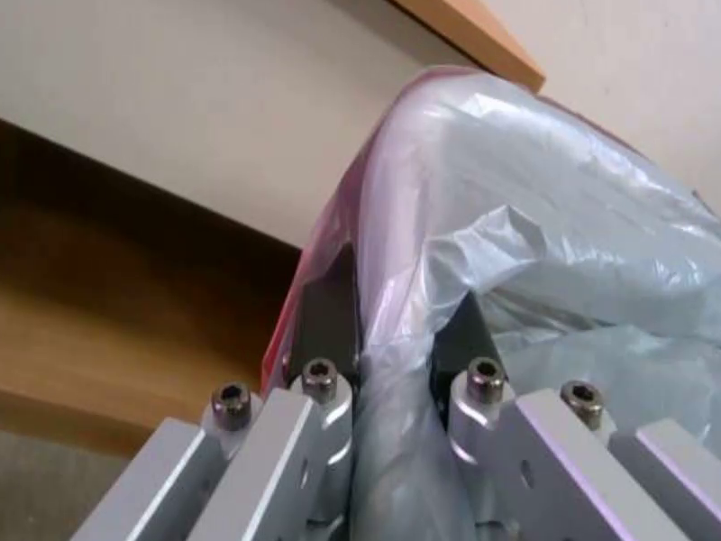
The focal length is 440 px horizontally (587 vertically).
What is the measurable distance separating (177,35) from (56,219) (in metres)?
0.372

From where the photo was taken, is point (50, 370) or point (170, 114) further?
point (50, 370)

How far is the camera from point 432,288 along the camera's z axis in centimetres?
11.5

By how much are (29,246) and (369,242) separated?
0.509m

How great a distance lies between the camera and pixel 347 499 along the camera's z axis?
0.100 meters

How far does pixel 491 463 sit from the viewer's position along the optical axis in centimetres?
9.2

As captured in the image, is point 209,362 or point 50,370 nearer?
point 50,370

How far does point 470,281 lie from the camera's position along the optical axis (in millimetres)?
124

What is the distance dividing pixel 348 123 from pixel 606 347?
0.616 feet

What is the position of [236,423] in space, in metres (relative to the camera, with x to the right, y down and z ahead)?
(-0.026, 0.024, 0.089)

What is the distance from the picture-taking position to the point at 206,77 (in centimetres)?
26.2

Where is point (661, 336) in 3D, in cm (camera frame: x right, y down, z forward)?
(10.4, 1.7, 15.7)

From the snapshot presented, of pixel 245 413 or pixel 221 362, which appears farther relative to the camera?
pixel 221 362

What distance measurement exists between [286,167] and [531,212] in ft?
0.658

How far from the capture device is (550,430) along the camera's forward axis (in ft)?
0.257

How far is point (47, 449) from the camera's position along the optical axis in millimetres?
432

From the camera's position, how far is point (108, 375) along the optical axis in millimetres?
436
